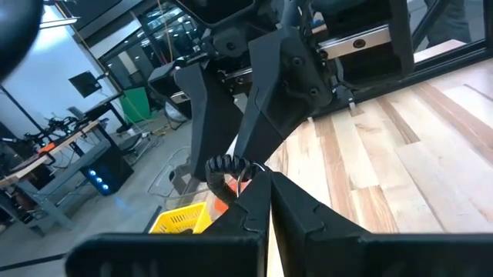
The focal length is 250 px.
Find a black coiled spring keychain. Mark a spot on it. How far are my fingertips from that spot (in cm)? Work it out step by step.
Where the fingertips would meet: at (271, 184), depth ≈ 11.0 cm
Black coiled spring keychain: at (233, 165), depth ≈ 13.5 cm
Ahead = object depth - fingertip depth = 13.5 - 11.0 = 2.5 cm
Right of the fingertips ≈ -1.8 cm
Down from the fingertips ≈ -0.6 cm
Distance = √(ahead² + right² + down²) = √(2.5² + (-1.8)² + (-0.6)²) = 3.1 cm
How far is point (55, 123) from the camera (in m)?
3.861
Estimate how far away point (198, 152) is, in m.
0.164
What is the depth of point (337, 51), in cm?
14.4
